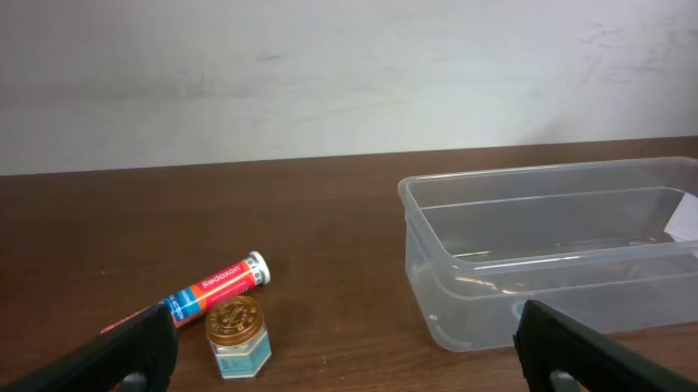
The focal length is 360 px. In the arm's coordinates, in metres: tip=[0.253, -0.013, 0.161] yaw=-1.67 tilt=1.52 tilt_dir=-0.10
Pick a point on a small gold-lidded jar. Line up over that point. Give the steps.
Small gold-lidded jar: at (236, 330)
Where the gripper would land: below the image
Offset right in the image: about -0.079 m
Offset up in the image: about 0.101 m
Image right, in the arm's axes = (cos(yaw), sin(yaw)) = (cos(-1.67), sin(-1.67)) = (-0.099, -0.995)
Image up, in the arm's axes = (-sin(yaw), cos(yaw)) = (0.995, -0.099)
Move = offset right * image right + offset up * image up = -0.079 * (-0.099, -0.995) + 0.101 * (0.995, -0.099) = (0.108, 0.069) m
Goal = tip + move = (0.253, -0.013) + (0.108, 0.069) = (0.361, 0.056) m
Length of the move = sqrt(0.108^2 + 0.069^2) = 0.128 m
Lined up to begin with (within 0.02 m)? 0.128 >= 0.02, so no
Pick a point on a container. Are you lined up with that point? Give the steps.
Container: at (570, 235)
Where the gripper would land: below the image
Offset right in the image: about 0.241 m
Offset up in the image: about 0.251 m
Image right, in the arm's axes = (cos(yaw), sin(yaw)) = (cos(-1.67), sin(-1.67)) = (-0.099, -0.995)
Image up, in the arm's axes = (-sin(yaw), cos(yaw)) = (0.995, -0.099)
Move = offset right * image right + offset up * image up = 0.241 * (-0.099, -0.995) + 0.251 * (0.995, -0.099) = (0.226, -0.265) m
Goal = tip + move = (0.253, -0.013) + (0.226, -0.265) = (0.479, -0.278) m
Length of the move = sqrt(0.226^2 + (-0.265)^2) = 0.348 m
Lined up (within 0.02 m)? 0.348 >= 0.02, so no
